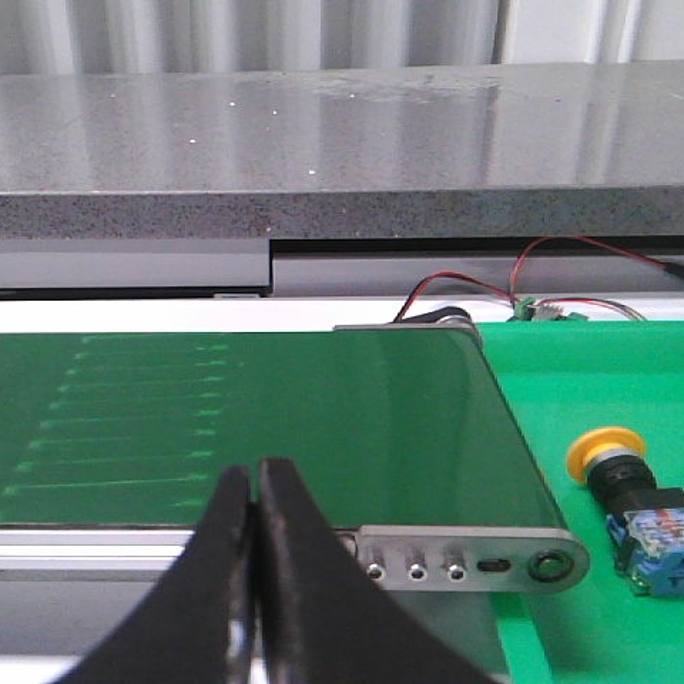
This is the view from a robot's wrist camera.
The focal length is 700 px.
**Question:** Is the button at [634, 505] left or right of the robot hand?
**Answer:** right

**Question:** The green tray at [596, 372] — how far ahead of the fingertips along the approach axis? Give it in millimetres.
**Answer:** 318 millimetres

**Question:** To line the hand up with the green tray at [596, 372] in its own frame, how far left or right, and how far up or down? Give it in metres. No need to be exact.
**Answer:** right by 0.22 metres, down by 0.12 metres

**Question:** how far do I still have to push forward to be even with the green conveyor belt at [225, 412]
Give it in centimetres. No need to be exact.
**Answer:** 19 centimetres

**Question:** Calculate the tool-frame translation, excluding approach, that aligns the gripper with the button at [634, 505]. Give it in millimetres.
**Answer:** right by 167 millimetres, down by 115 millimetres

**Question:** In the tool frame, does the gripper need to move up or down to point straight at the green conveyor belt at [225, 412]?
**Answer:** down

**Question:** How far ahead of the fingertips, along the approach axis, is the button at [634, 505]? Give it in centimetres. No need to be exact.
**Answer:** 17 centimetres

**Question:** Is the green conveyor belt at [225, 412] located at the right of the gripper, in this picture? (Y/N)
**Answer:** N

